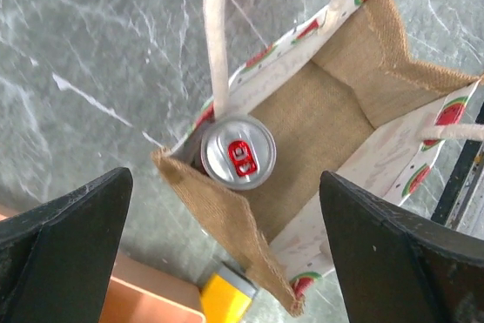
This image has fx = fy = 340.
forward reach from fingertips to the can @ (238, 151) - 5.6 cm.
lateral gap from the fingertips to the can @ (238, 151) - Right by 0.5 cm.
